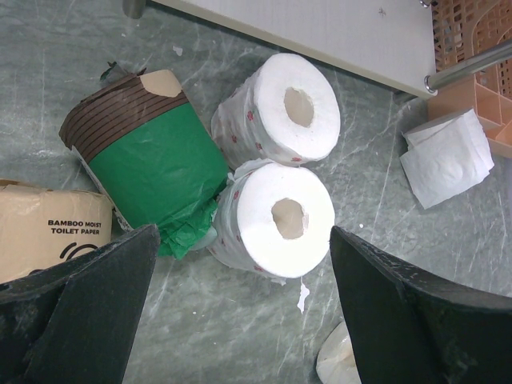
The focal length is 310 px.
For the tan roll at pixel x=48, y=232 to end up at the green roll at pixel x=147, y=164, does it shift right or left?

right

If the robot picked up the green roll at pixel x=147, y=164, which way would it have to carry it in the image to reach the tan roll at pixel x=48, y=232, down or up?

down

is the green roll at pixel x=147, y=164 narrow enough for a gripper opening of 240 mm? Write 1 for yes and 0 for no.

1

